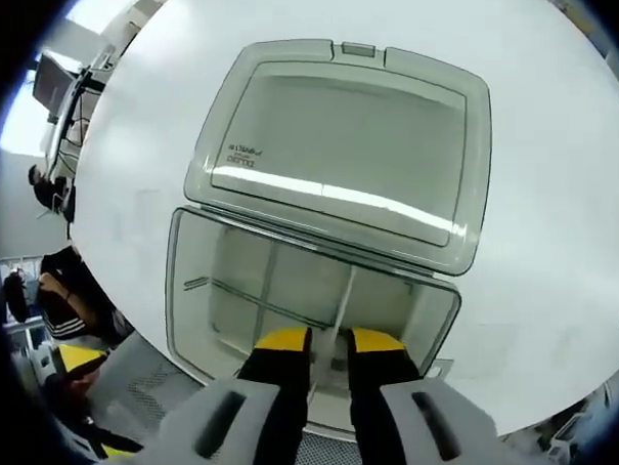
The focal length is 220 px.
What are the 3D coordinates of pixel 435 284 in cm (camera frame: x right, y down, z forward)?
(5.4, 2.2, 8.0)

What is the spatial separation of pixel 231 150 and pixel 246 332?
0.134 meters

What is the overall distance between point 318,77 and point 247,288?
6.08 inches

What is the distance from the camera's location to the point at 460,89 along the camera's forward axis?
0.267 ft

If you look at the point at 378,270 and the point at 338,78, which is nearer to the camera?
the point at 378,270

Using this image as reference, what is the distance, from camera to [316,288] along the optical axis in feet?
0.455

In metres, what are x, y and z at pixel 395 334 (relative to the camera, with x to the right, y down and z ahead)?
(0.057, 0.069, 0.126)

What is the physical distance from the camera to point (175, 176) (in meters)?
0.170

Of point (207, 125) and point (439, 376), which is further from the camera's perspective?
point (207, 125)

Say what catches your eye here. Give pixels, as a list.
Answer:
- clear plastic box (187, 290)
- white table (131, 146)

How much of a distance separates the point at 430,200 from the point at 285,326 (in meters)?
0.125

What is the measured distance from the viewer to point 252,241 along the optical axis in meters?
0.149

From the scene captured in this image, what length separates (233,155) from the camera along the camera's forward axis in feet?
0.389

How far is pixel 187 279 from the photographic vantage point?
0.134 m

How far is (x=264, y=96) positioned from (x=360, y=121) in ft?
0.208

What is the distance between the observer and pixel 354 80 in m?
0.108

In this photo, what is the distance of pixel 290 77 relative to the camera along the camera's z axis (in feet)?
0.374

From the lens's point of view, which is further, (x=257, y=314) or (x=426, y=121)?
(x=257, y=314)
